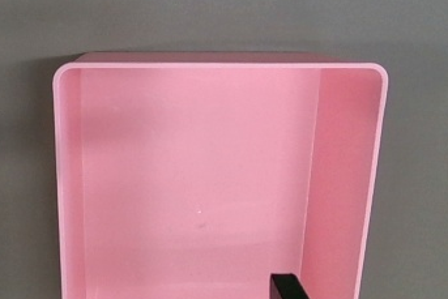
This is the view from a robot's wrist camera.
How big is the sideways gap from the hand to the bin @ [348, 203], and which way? Right 6.8 in
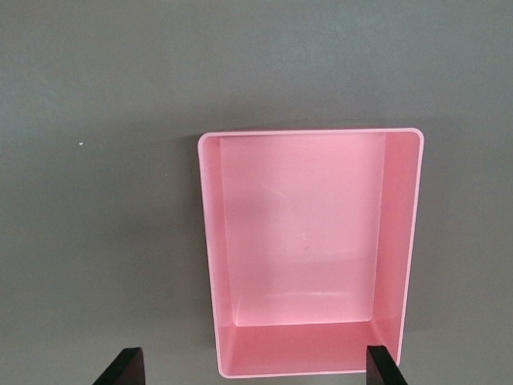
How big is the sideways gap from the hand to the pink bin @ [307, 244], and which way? Right 2.1 in
